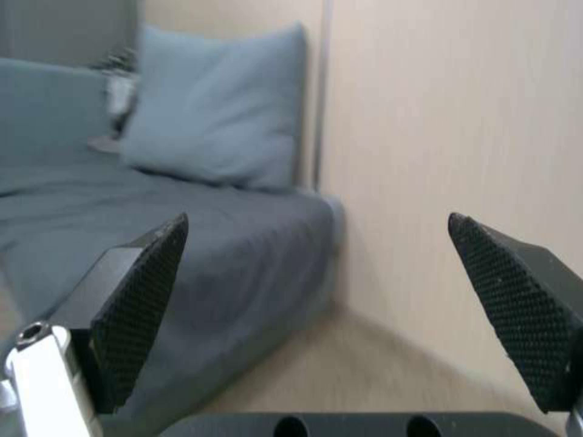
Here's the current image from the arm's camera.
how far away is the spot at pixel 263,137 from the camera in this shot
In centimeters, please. 95.0 centimeters
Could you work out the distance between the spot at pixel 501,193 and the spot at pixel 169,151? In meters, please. 0.997 meters
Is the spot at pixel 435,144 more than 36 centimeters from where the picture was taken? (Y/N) Y
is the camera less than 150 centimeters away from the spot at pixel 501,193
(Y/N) Y
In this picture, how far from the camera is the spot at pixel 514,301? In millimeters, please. 87 millimeters
